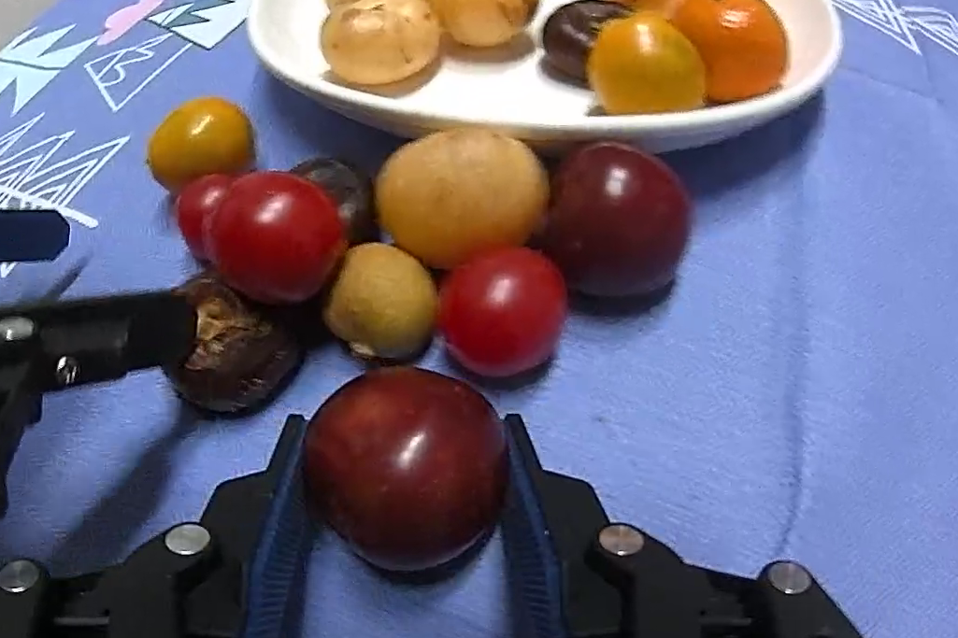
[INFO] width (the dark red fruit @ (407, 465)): 39mm
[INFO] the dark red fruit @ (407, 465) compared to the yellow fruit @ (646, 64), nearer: The dark red fruit
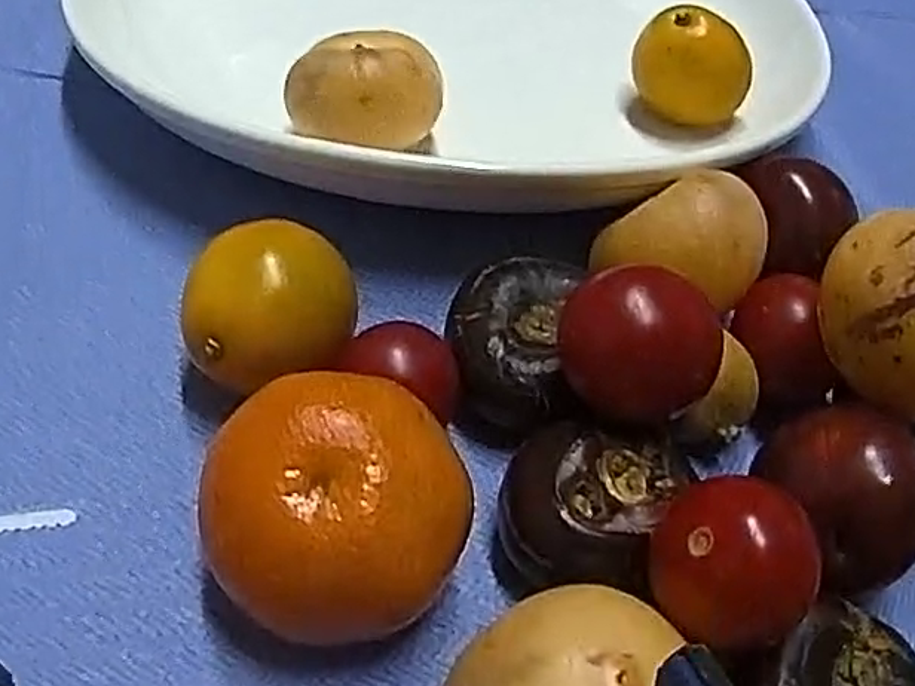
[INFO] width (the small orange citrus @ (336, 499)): 46mm
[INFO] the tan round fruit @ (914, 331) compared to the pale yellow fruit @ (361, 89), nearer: The tan round fruit
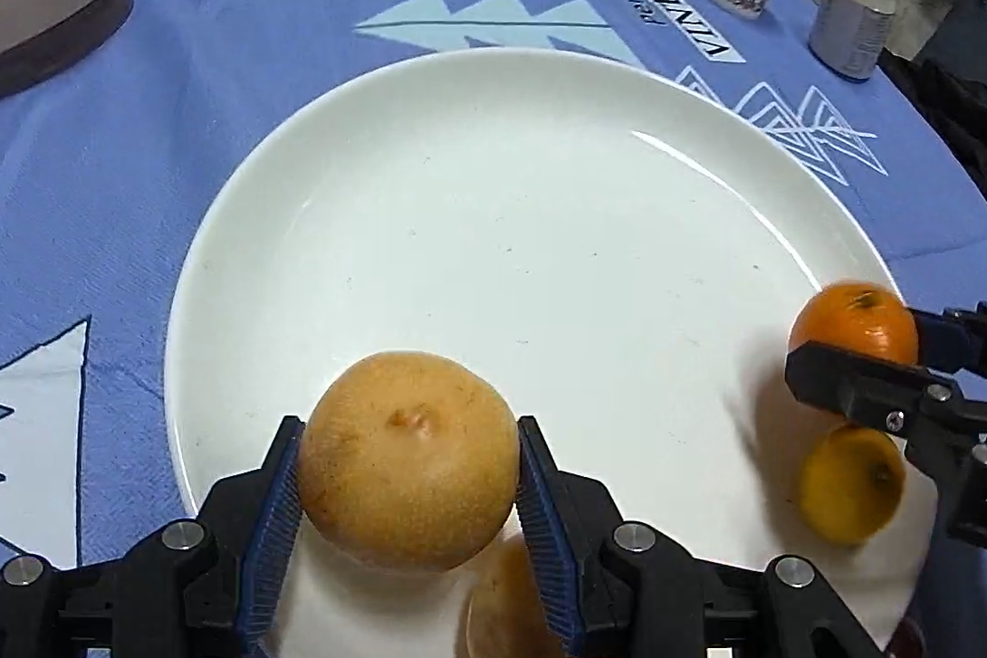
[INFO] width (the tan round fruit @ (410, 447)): 41mm
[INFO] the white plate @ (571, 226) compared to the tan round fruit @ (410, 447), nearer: The tan round fruit
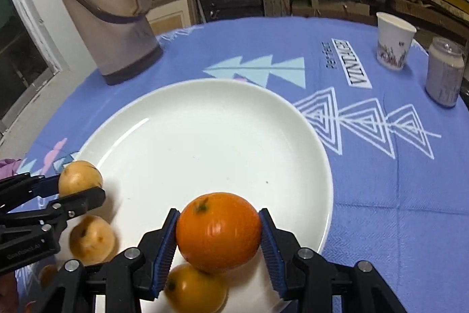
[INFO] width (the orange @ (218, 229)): 44mm
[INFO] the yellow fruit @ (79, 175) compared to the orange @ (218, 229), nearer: The orange
